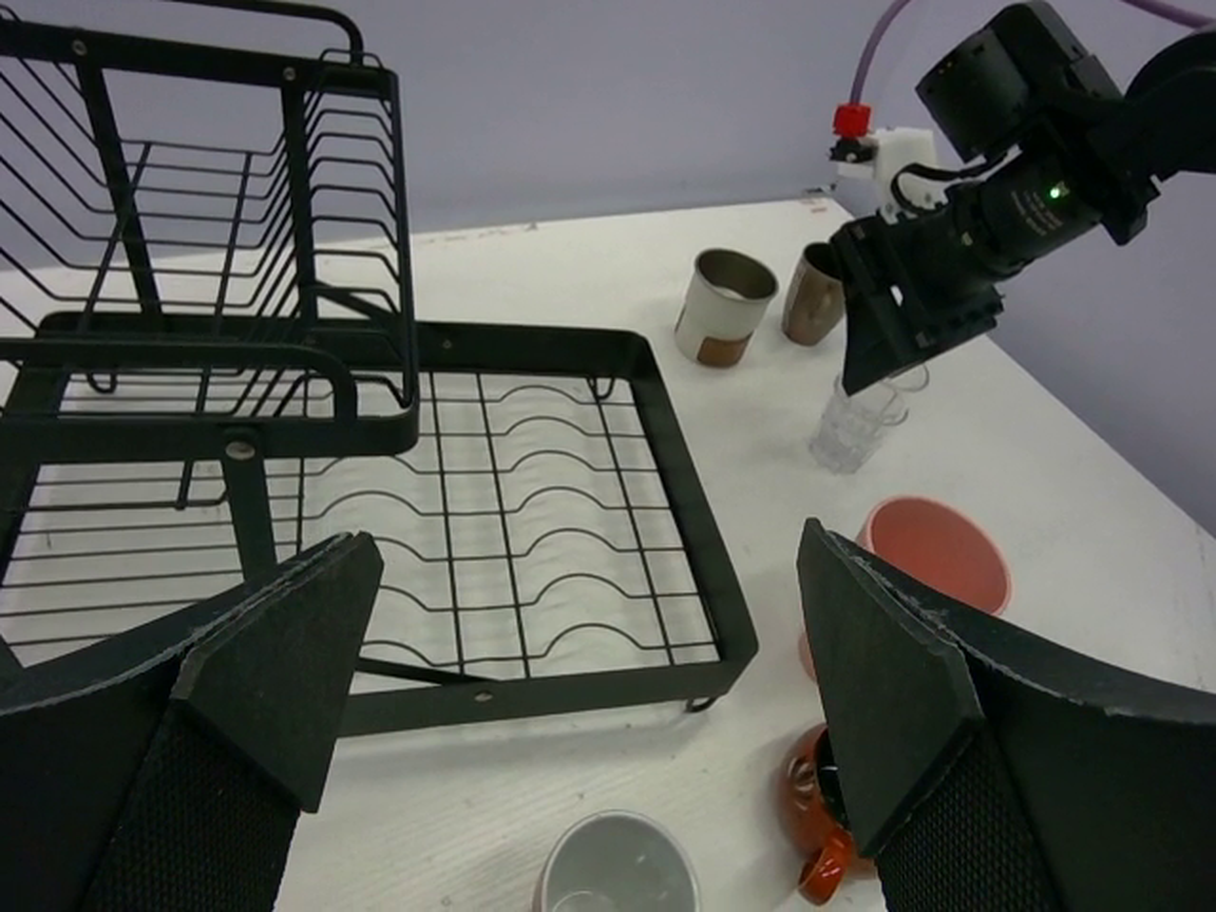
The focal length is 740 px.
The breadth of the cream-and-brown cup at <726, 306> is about 6.6 centimeters.
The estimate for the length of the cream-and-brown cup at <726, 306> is 10.8 centimeters.
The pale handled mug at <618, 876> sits 34.3 centimeters from the camera.
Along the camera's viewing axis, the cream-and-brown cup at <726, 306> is 63.3 centimeters out.
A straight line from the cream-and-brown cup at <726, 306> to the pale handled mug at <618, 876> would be 44.6 centimeters long.
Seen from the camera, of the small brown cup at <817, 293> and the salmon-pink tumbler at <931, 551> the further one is the small brown cup.
